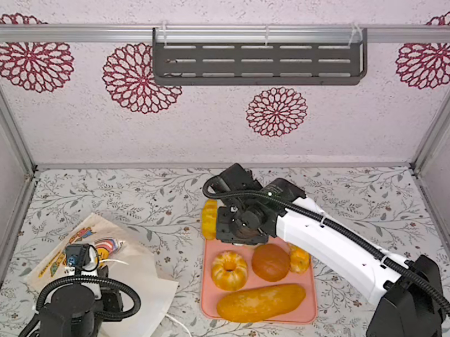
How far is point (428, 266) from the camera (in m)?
0.515
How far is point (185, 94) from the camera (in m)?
1.100
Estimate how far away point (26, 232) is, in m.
1.091
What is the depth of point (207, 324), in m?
0.929
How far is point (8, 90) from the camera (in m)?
1.075
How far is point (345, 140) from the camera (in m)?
1.226
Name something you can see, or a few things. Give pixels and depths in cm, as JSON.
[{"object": "long yellow fake baguette", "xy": [251, 305], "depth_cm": 89.6}]
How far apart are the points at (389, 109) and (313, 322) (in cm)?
63.0
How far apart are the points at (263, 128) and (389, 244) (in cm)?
46.8
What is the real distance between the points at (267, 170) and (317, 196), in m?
0.165
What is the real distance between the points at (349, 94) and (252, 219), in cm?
65.1
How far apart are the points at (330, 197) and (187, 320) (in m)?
0.542
